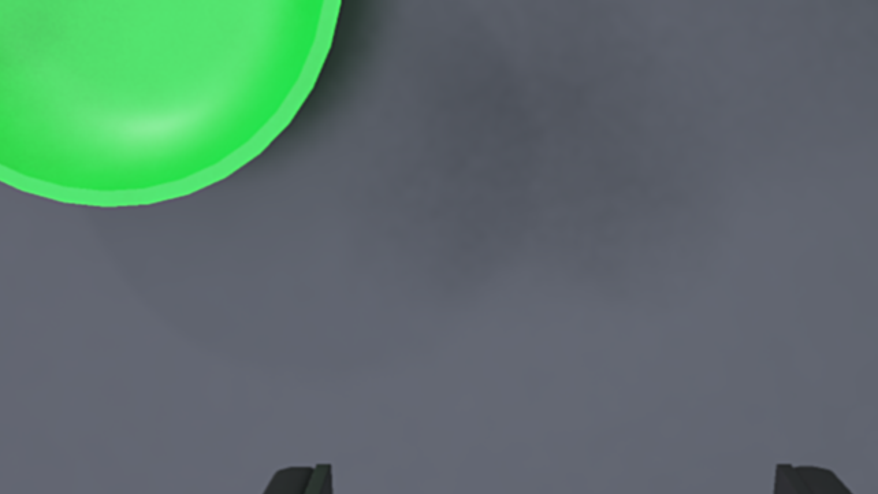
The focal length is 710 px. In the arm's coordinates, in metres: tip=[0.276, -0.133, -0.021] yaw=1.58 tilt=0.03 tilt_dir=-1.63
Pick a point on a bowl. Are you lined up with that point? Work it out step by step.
Bowl: pixel (119, 18)
Spot straight below the gripper: (538, 326)
Error right in the image ≈ -0.088 m
Error up in the image ≈ 0.070 m
Image right, in the arm's axes = (cos(yaw), sin(yaw)) = (cos(1.58), sin(1.58)) = (-0.009, 1.000)
Image up, in the arm's axes = (-sin(yaw), cos(yaw)) = (-1.000, -0.009)
Move = error right × image right + error up × image up = -0.088 × (-0.009, 1.000) + 0.070 × (-1.000, -0.009) = (-0.069, -0.089) m
Goal = tip + move = (0.276, -0.133) + (-0.069, -0.089) = (0.207, -0.222) m
Distance to move = √((-0.069)² + (-0.089)²) = 0.113 m
Lined up (within 0.02 m)? 0.113 ≥ 0.02, so no
